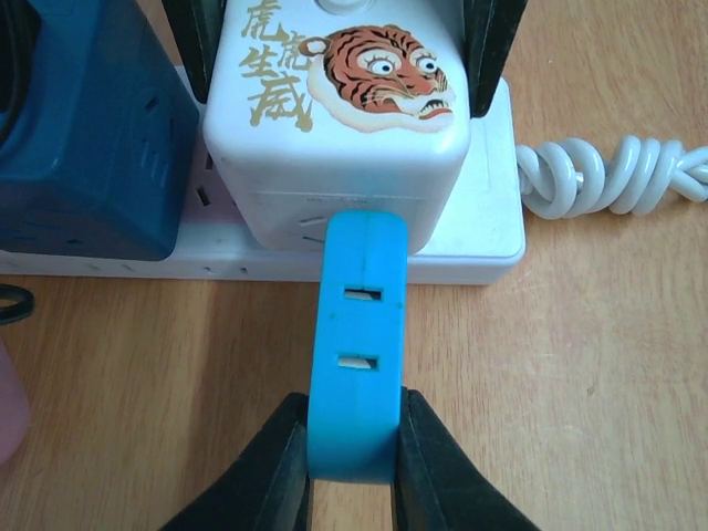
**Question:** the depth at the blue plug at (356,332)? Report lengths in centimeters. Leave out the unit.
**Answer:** 8.0

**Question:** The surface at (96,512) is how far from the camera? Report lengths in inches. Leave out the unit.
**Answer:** 5.7

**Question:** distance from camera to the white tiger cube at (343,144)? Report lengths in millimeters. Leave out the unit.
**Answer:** 86

